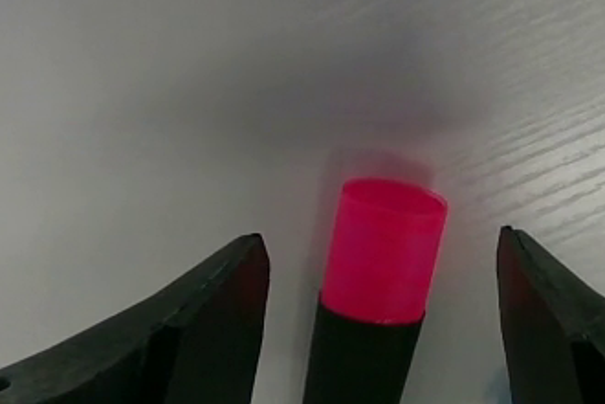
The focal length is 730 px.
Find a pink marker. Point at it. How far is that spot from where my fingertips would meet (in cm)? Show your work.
Where the fingertips would meet: at (381, 246), depth ≈ 14.9 cm
Pink marker: at (389, 224), depth ≈ 17.0 cm
Ahead = object depth − fingertip depth = 17.0 − 14.9 = 2.1 cm
Right of the fingertips ≈ 0.1 cm
Down from the fingertips ≈ -0.2 cm
Distance = √(ahead² + right² + down²) = √(2.1² + 0.1² + (-0.2)²) = 2.1 cm
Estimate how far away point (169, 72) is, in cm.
17.2
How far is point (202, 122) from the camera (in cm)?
17.7
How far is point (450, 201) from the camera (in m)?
0.19
